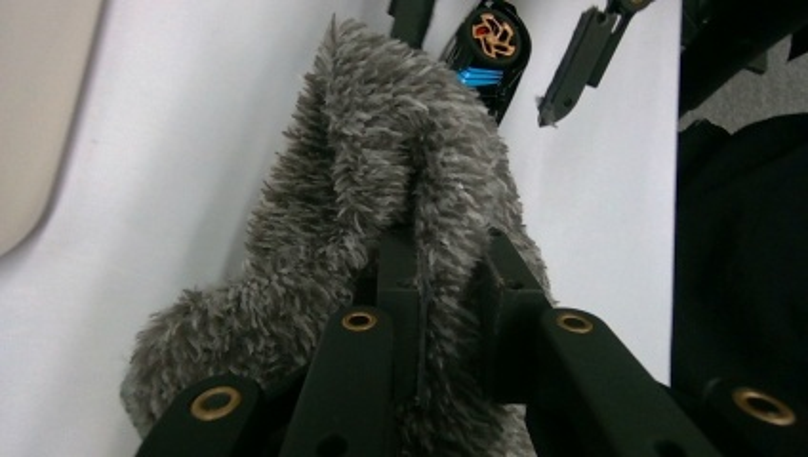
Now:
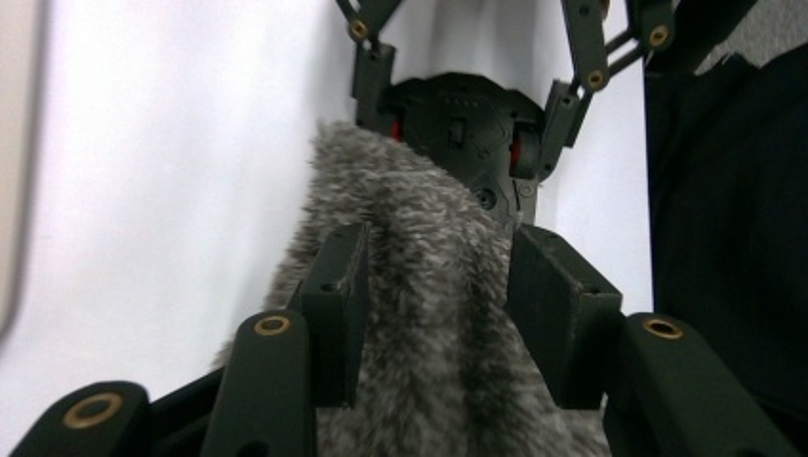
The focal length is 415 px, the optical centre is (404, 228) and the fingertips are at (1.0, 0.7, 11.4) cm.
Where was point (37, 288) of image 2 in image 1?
[74, 190]
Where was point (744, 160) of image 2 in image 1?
[726, 202]
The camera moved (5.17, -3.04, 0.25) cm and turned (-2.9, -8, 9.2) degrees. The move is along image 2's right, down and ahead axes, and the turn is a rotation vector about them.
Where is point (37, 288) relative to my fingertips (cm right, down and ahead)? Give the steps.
Match in image 1: (74, 190)
Lens distortion: small
Corrected for the turn = (74, 190) rotated by (2.9, 8, -9.2) degrees = (156, 218)
Shift in x = 156 - 37 = 119 px
Pixels from centre = 156 - 404 = -248 px
Depth = (focal length × move right - pixels from centre × move ahead) / shift = (415 × 5.17 - (-248) × 0.25) / 119 = (2145.55 - (-62)) / 119 = 2207.55 / 119 = 18.6 cm
Right of the camera ≈ -16.6 cm
Down from the camera ≈ 2.7 cm
Offset = (right, down, depth) - fingertips = (-16.6, 2.7, 18.6) - (1.0, 0.7, 11.4) = (-17.6, 2.0, 7.2) cm
Would closing now pinch that exact spot? no
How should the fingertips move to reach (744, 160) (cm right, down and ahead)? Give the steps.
Match in image 1: (726, 202)
Lens distortion: small
Corrected for the turn = (726, 202) rotated by (2.9, 8, -9.2) degrees = (822, 112)
Shift in x = 822 - 744 = 78 px
Pixels from centre = 822 - 404 = 418 px
Depth = (focal length × move right - pixels from centre × move ahead) / shift = (415 × 5.17 - 418 × 0.25) / 78 = (2145.55 - 104.5) / 78 = 2041.05 / 78 = 26.2 cm
Right of the camera ≈ 21.7 cm
Down from the camera ≈ -4.4 cm
Offset = (right, down, depth) - fingertips = (21.7, -4.4, 26.2) - (1.0, 0.7, 11.4) = (20.7, -5.1, 14.8) cm
Would closing now pinch that exact spot? no
